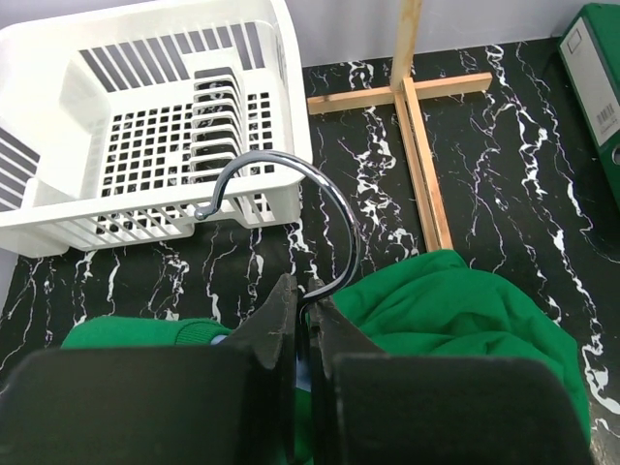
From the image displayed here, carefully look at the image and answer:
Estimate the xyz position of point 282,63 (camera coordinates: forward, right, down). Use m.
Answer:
(0.464, -0.036, -0.213)

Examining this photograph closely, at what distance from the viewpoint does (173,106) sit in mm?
591

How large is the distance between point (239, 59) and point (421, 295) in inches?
16.99

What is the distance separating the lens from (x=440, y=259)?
40.6cm

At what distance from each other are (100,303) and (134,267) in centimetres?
6.0

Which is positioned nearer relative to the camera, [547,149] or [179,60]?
[547,149]

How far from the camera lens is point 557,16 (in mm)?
564

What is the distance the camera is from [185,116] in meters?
0.582

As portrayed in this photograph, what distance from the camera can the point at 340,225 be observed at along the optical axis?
0.493m

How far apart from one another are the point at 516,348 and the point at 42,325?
0.550 meters

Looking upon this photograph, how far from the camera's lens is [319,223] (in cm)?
49.7

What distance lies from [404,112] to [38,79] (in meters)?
0.510

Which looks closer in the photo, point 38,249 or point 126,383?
point 126,383

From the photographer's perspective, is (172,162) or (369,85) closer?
(172,162)

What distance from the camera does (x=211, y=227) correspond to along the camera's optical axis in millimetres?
511

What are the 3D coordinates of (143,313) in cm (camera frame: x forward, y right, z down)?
(46.9, -20.9, 9.7)

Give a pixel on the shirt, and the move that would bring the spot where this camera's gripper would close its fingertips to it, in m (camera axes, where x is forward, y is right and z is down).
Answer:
(455,310), offset (0.225, 0.145, 0.055)

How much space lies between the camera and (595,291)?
0.427 meters
